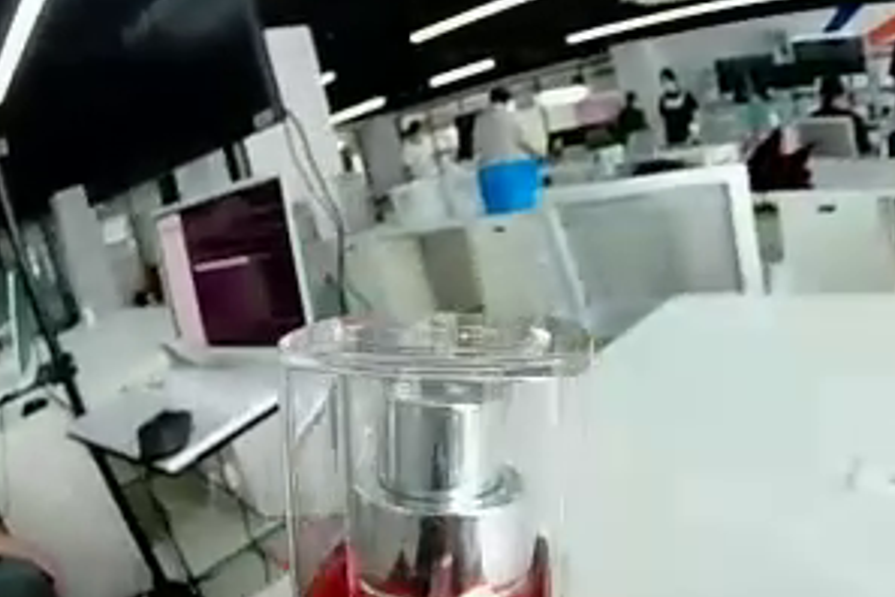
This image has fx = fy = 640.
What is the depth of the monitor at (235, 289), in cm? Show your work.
Physical size ≈ 21.1 cm
Opposite edges: (214, 193), (248, 346)
Size in the image = √((248 - 214)² + (346 - 193)²) = 157 px
Depth = focal length × physical size / size in the image = 640 × 21.1 / 157 = 86.0 cm
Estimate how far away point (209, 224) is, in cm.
82.2
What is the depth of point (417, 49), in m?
5.292
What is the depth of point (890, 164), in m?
2.419
